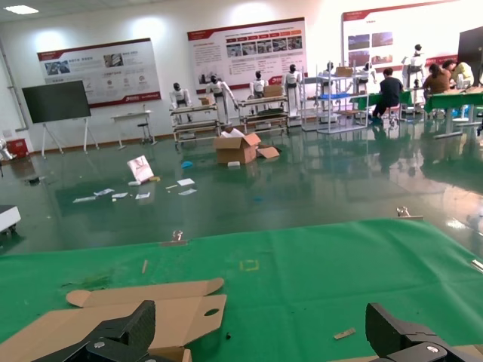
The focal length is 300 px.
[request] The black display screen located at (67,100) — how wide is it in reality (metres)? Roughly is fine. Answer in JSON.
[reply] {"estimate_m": 0.78}
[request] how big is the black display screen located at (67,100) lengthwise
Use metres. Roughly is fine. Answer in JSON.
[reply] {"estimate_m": 1.30}
